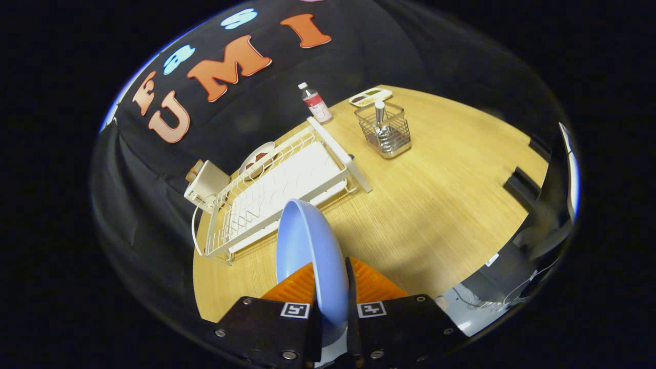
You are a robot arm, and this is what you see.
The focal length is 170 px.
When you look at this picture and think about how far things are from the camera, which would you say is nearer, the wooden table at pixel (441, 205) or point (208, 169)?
the wooden table at pixel (441, 205)
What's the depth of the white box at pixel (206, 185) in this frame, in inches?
18.9 in
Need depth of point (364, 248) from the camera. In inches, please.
8.9 in
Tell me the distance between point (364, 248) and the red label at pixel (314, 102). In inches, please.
20.0 in
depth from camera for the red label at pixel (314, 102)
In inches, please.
18.8 in
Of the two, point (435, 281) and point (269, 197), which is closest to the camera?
point (435, 281)
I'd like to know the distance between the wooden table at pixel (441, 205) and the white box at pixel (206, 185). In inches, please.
26.4 in
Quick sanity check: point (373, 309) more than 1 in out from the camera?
yes
